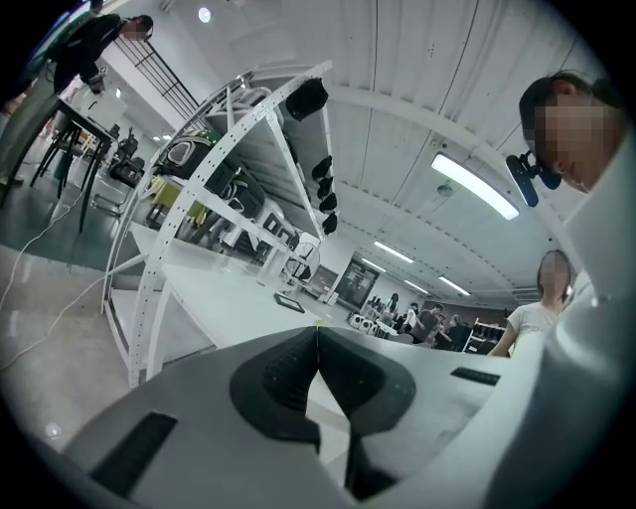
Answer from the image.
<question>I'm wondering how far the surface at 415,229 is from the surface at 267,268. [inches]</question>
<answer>around 118 in</answer>
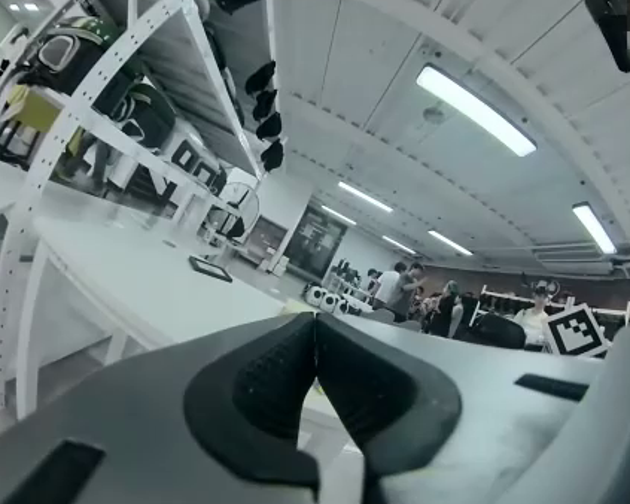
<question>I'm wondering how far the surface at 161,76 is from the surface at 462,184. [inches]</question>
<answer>around 148 in</answer>
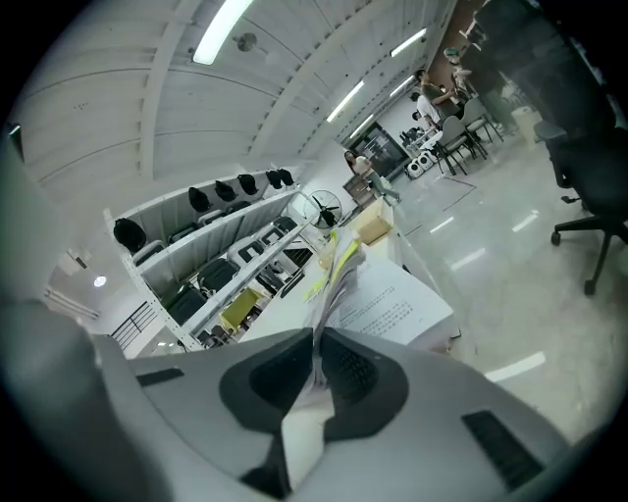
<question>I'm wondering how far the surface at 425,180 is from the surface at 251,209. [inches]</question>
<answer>around 137 in</answer>
